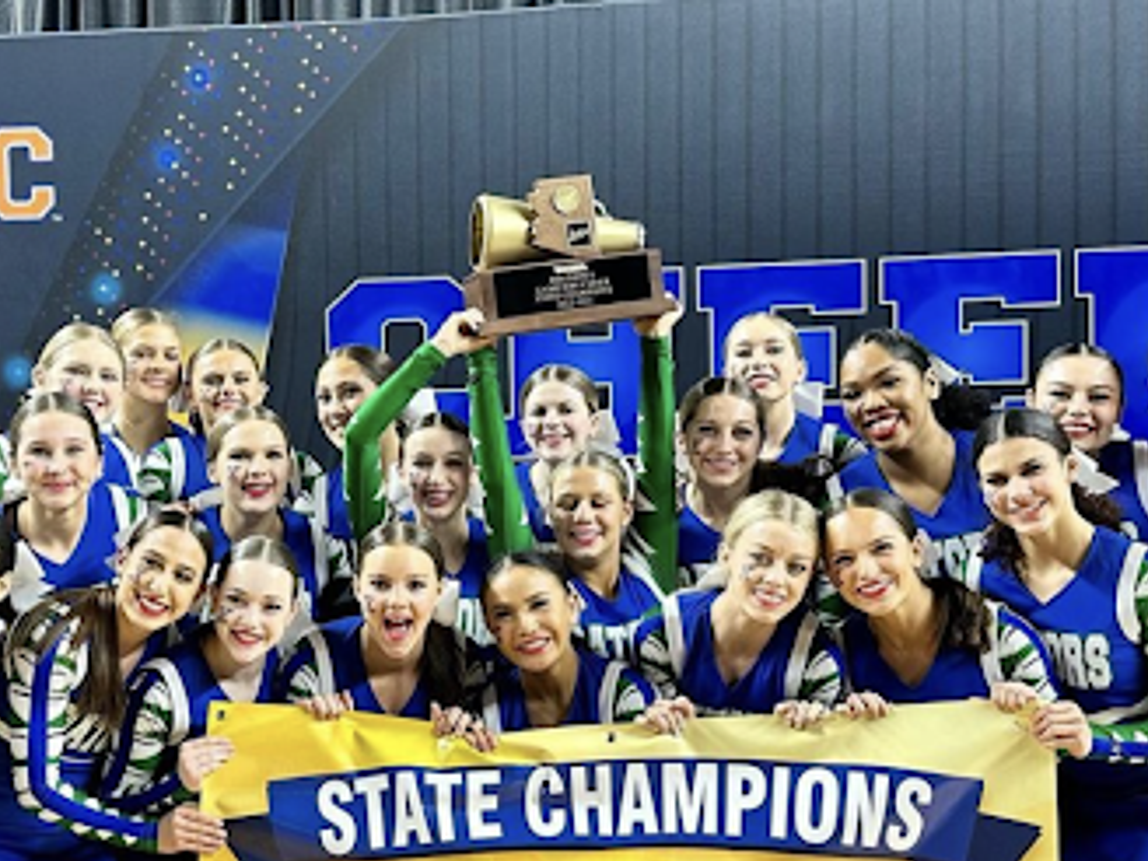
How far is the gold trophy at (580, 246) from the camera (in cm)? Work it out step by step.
Edges: (464, 282), (663, 282)
True size: about 34.9 cm
Apparent size = 663 - 464 = 199 px
Focal length: about 1980 px
Distance = focal length * true size / apparent size = 1980 * 34.9 / 199 = 347.2 cm
